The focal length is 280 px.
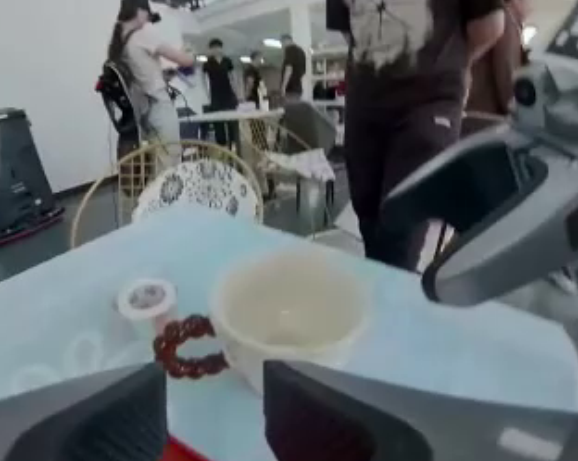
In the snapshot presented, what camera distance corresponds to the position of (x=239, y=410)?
0.610ft

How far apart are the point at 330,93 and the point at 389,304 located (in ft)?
14.798

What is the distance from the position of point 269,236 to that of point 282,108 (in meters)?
1.544

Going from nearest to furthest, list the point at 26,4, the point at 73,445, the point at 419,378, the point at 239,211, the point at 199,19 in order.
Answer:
the point at 73,445 → the point at 419,378 → the point at 239,211 → the point at 26,4 → the point at 199,19

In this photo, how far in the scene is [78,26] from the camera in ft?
6.273

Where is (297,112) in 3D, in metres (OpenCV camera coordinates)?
(0.073, -0.721, 1.660)

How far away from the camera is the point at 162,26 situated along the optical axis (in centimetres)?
275.7

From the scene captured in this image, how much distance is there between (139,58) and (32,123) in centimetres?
164.3

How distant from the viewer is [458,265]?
11.9 centimetres

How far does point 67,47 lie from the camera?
6.174ft

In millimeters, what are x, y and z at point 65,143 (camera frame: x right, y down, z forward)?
(-2186, -902, 2133)

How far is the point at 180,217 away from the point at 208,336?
281mm

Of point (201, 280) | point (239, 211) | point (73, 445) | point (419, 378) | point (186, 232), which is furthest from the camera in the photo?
point (239, 211)

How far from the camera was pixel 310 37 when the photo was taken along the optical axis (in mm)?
3670

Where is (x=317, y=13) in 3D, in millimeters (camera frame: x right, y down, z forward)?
(593, -3168, 3608)

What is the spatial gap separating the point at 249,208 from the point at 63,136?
265.4cm

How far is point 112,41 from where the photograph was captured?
3.886 feet

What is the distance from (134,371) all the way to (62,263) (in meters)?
0.352

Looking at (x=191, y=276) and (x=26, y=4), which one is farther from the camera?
(x=26, y=4)

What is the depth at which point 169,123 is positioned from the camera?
1493 mm

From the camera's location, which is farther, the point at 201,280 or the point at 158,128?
the point at 158,128

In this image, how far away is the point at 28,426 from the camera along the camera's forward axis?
37mm

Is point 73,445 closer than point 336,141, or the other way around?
point 73,445
